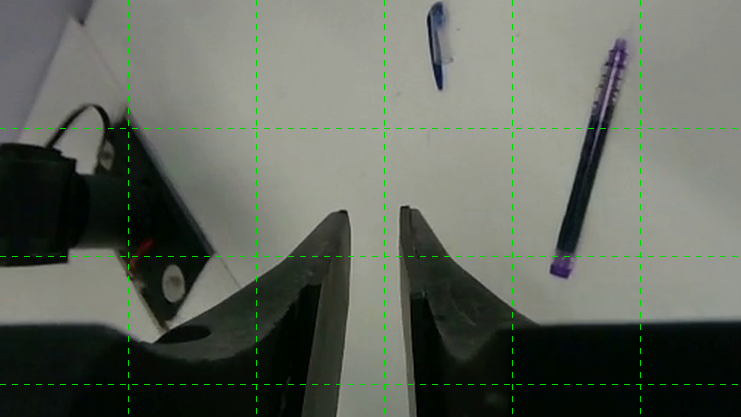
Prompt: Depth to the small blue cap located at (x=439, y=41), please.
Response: 13.2 inches

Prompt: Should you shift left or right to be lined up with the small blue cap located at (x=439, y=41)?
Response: Right

